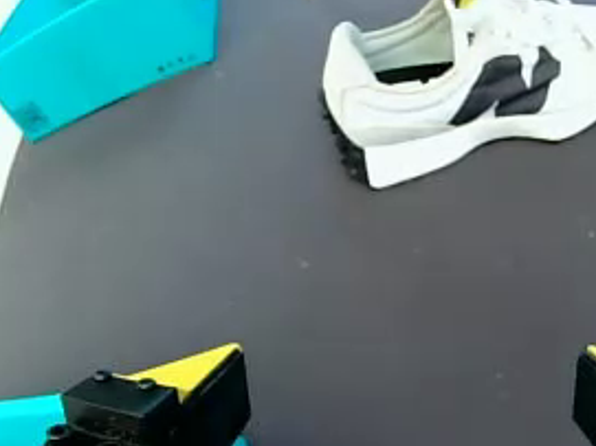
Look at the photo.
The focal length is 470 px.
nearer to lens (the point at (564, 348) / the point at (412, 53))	the point at (564, 348)
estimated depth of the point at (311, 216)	37cm
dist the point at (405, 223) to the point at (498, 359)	12cm
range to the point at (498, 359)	27cm
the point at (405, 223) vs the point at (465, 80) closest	the point at (465, 80)
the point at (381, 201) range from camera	36cm
